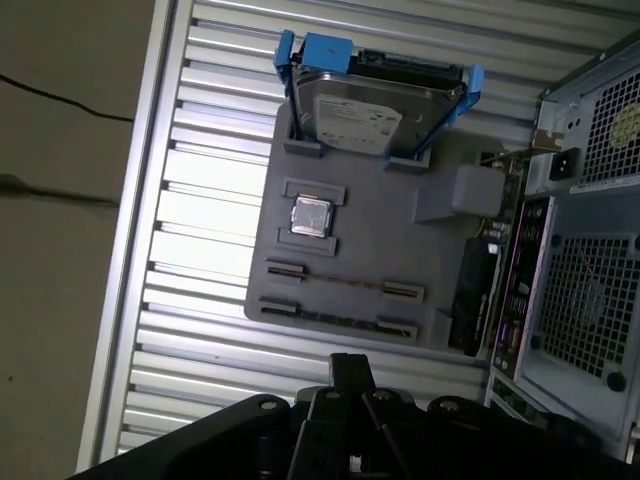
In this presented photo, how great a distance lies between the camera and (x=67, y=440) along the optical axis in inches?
46.13

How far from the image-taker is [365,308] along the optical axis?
0.37 m

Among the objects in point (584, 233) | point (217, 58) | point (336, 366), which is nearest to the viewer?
point (336, 366)

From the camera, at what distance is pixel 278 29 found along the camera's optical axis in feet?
1.23

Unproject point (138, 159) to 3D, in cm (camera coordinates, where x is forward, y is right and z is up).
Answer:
(37.3, -17.3, 8.1)

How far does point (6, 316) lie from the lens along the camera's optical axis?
1.16m

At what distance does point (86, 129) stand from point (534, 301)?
48.79 inches

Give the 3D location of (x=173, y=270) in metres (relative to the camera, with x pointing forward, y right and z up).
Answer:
(0.378, -0.141, -0.025)

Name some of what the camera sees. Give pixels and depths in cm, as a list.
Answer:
- ram (342, 284): 37.0 cm
- dark expansion card (469, 301): 31.6 cm

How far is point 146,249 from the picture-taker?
37.6cm

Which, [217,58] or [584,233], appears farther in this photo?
[217,58]

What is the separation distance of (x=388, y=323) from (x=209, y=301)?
0.559ft

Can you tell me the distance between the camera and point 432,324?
14.62 inches

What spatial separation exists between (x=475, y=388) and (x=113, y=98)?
1.20m

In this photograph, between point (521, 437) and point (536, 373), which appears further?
point (536, 373)

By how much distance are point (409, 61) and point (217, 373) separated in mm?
315

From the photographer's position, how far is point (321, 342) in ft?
1.24

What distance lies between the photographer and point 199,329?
37.9 cm
